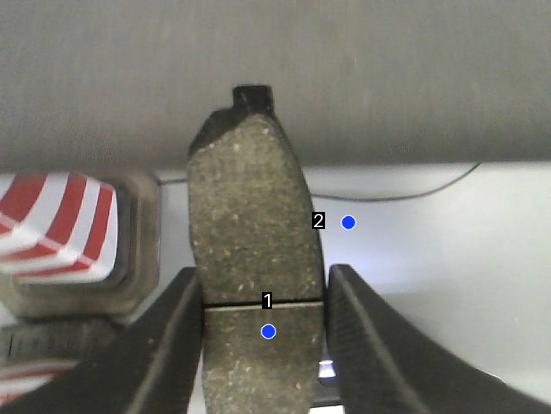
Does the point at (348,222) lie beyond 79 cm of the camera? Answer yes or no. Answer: Yes
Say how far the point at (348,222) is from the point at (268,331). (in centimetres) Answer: 99.0 cm
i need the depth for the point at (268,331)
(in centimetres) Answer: Depth: 11.5 cm.
